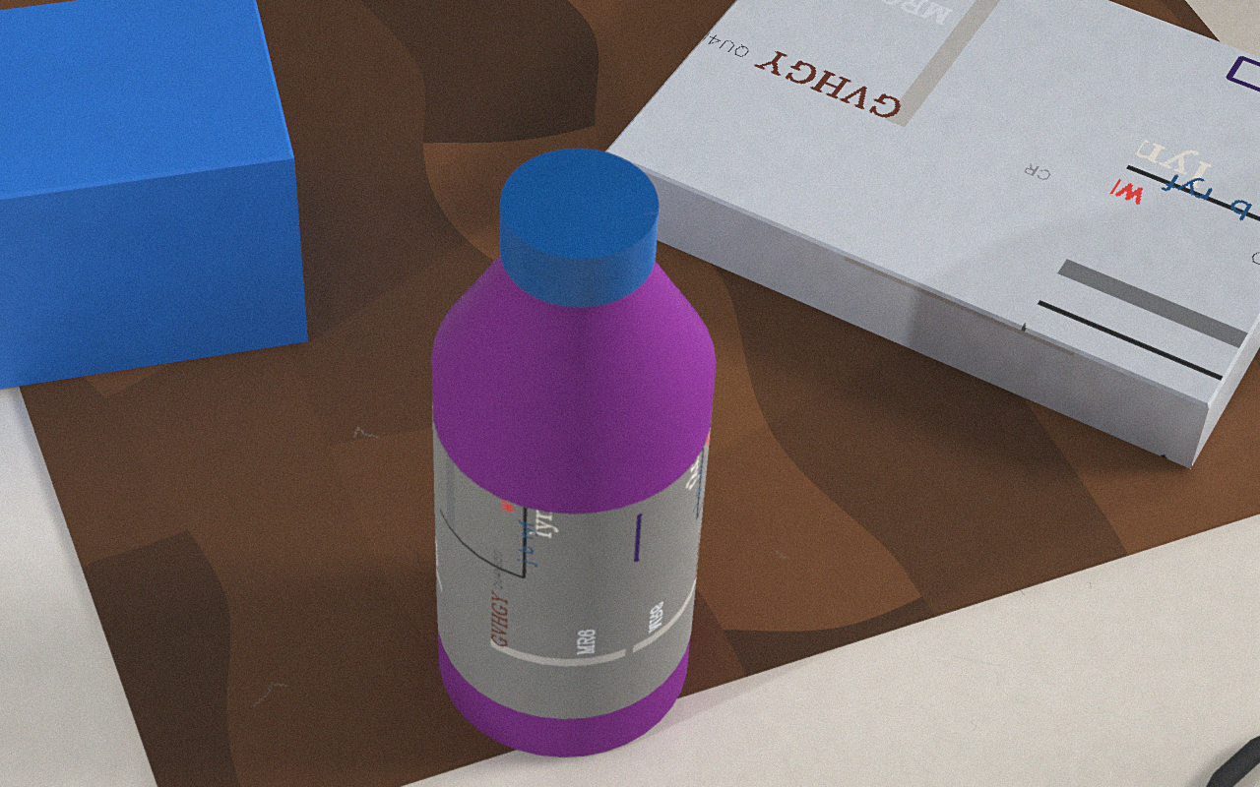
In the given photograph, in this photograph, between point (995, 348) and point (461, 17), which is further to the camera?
point (461, 17)

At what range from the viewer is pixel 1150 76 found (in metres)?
0.713

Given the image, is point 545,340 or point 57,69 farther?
point 57,69

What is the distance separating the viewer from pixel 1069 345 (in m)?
0.646

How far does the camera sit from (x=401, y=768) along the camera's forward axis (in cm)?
58.5

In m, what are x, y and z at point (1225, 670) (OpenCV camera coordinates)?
(0.138, 0.064, 0.613)

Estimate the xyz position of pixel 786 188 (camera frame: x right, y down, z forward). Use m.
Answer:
(0.040, -0.053, 0.679)

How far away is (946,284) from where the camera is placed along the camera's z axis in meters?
0.658

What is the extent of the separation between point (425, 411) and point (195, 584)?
0.075 meters

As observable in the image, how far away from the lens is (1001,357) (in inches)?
25.96

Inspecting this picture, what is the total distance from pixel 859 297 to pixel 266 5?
7.93 inches

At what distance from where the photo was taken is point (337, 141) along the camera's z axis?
2.357 feet

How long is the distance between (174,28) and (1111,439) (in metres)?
0.252

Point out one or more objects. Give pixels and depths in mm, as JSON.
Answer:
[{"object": "bottle", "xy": [570, 466], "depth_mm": 514}]

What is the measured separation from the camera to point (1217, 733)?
1.972ft

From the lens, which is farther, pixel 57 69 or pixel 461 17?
pixel 461 17

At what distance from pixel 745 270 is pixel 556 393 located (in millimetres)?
186

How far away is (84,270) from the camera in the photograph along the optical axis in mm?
630
